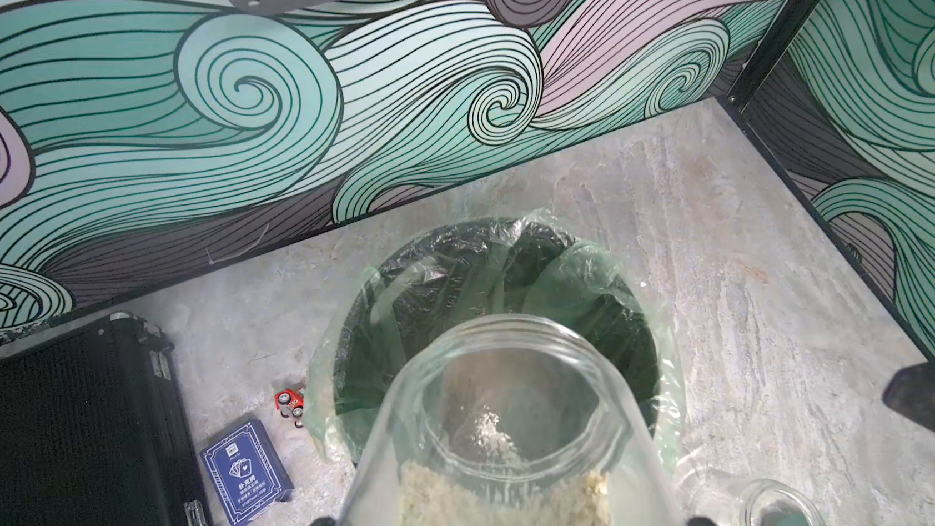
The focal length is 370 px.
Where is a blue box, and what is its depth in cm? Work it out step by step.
Position in the image: (250, 477)
Edges: (226, 432), (263, 508)
Apparent size = √((263 - 226)² + (508 - 432)²) = 85 px
Physical size ≈ 9.1 cm
Distance = focal length × physical size / apparent size = 370 × 9.1 / 85 = 39.6 cm
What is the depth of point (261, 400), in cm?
45.0
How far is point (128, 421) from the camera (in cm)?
37.4
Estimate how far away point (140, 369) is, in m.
0.397
